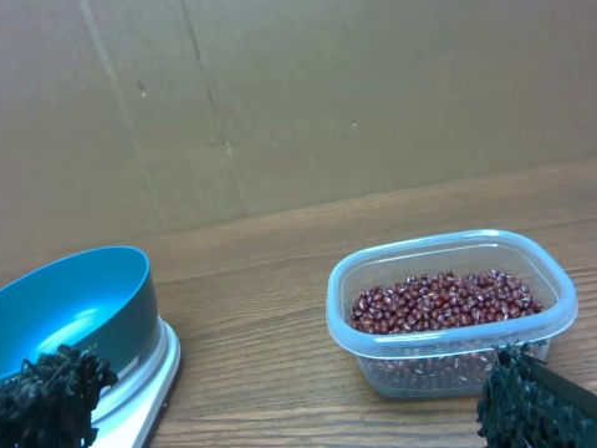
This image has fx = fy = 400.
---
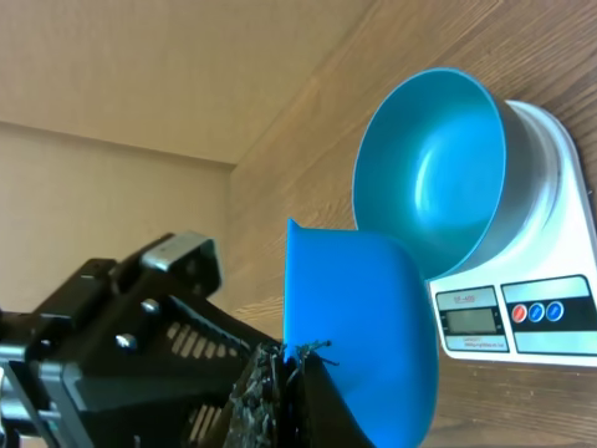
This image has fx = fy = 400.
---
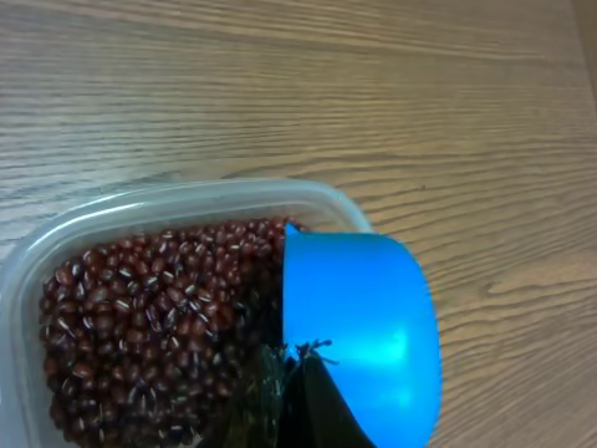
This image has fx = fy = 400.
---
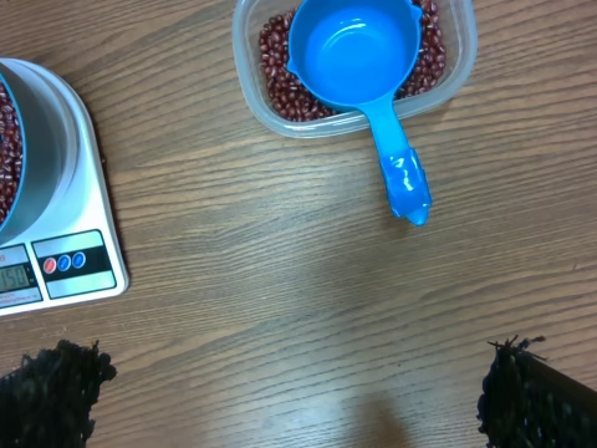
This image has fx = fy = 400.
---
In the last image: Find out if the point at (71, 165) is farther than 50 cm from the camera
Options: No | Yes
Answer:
No
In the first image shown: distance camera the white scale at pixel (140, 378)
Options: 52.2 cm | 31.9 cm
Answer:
31.9 cm
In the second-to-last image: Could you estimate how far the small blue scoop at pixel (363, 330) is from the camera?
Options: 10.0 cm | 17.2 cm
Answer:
10.0 cm
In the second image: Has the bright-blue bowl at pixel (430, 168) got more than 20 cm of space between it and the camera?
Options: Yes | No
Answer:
Yes
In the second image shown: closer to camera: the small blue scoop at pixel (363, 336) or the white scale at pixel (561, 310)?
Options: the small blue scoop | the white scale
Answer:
the small blue scoop
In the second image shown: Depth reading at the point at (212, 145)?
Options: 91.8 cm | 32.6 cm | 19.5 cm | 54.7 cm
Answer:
91.8 cm
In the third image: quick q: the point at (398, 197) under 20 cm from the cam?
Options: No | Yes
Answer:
No
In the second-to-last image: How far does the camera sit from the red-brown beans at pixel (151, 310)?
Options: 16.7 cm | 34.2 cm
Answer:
16.7 cm
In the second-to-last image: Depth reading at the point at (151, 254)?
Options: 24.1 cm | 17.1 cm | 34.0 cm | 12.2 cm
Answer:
17.1 cm
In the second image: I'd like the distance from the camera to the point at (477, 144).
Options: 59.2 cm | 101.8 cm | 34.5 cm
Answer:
34.5 cm
